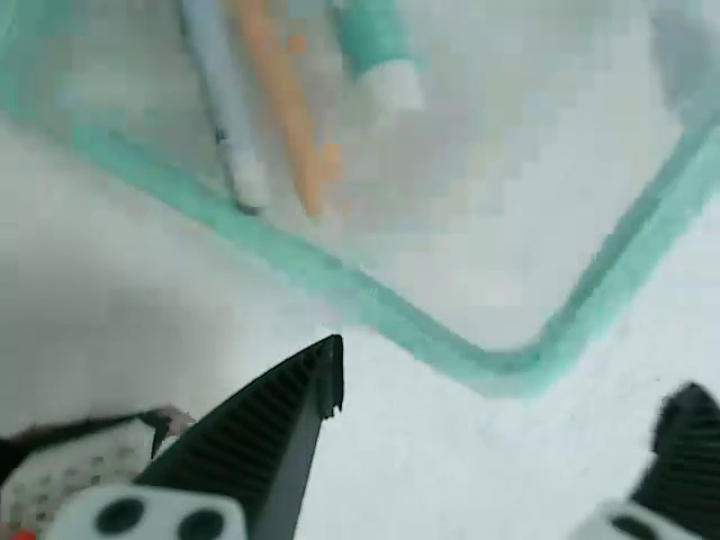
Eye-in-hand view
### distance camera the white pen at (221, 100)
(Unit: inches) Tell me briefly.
The depth of the white pen at (221, 100) is 7.3 inches.

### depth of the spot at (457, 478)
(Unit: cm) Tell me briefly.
The spot at (457, 478) is at a depth of 23.0 centimetres.

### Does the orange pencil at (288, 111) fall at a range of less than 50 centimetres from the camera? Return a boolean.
true

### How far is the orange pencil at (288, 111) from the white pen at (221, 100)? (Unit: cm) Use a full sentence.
The 3D distance between the orange pencil at (288, 111) and the white pen at (221, 100) comes to 2.4 centimetres.

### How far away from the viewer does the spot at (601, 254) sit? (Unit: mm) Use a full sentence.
The distance between the lens and the spot at (601, 254) is 217 millimetres.

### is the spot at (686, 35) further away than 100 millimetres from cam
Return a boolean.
true

